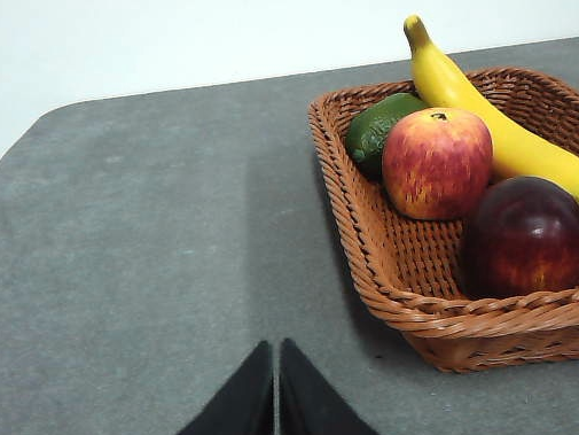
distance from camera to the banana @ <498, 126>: 37.1 centimetres.
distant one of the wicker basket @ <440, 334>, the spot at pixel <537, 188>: The spot at pixel <537, 188>.
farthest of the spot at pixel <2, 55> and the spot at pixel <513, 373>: The spot at pixel <2, 55>.
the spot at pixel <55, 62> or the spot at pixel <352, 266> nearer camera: The spot at pixel <352, 266>.
